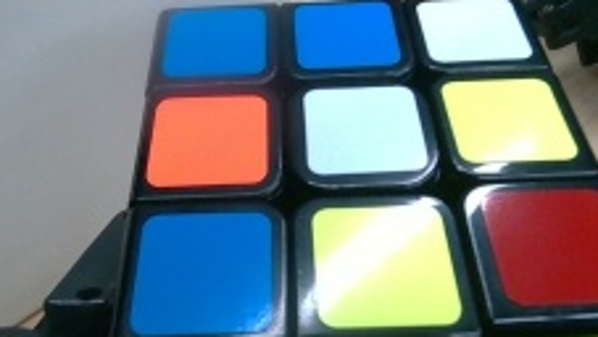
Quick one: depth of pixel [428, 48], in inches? 3.6 inches.
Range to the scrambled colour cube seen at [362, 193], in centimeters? 7.5 centimeters.
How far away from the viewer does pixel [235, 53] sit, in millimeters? 90 millimeters.
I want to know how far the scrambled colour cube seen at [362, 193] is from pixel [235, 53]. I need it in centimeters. 3.2 centimeters.
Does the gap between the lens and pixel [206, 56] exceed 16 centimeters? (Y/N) N.
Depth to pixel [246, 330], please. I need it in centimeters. 6.3 centimeters.
